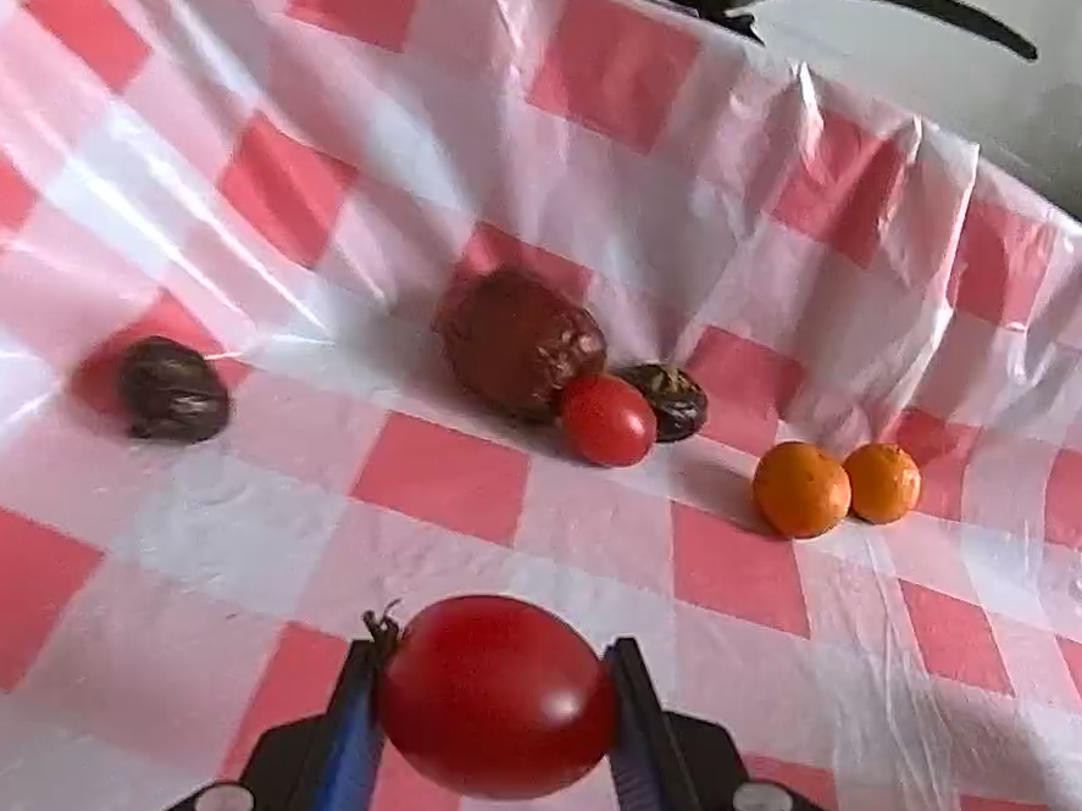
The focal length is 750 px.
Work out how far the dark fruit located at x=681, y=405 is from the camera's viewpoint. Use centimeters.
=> 31.3 cm.
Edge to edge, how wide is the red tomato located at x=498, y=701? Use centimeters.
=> 3.5 cm.
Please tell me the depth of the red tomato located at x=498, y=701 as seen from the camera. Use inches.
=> 4.0 in.
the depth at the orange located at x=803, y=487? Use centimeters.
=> 27.5 cm.
